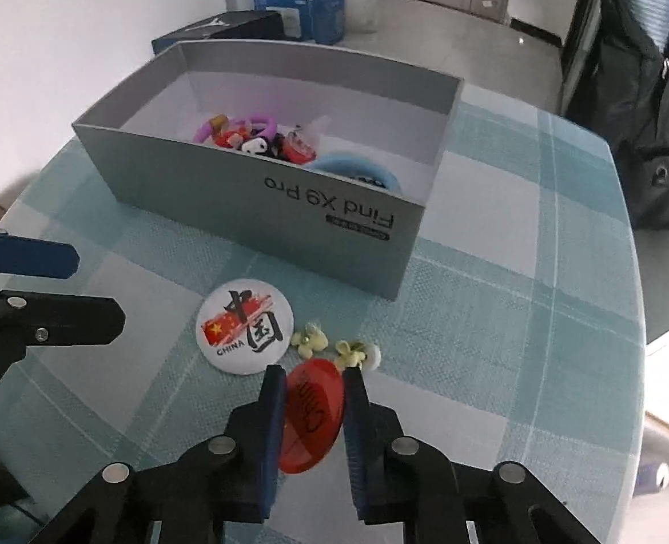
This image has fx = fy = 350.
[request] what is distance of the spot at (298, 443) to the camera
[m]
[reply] 0.109m
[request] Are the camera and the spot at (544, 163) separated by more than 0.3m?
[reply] No
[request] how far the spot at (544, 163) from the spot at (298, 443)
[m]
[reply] 0.227m
